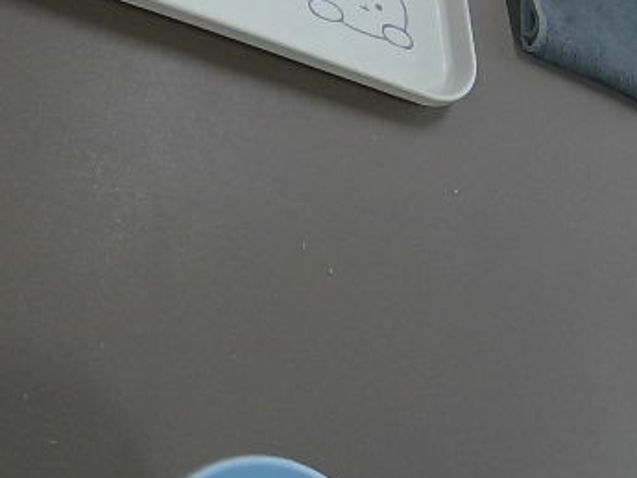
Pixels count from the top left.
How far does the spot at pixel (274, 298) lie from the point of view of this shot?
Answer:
It's roughly 32.1 centimeters from the lens.
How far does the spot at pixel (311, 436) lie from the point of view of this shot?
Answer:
It's roughly 30.6 centimeters from the lens.
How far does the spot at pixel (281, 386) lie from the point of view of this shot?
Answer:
It's roughly 30.7 centimeters from the lens.
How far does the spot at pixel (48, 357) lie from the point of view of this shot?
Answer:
It's roughly 26.4 centimeters from the lens.
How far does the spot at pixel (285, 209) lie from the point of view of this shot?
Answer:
It's roughly 34.0 centimeters from the lens.
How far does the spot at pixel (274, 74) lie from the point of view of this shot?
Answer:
It's roughly 36.5 centimeters from the lens.
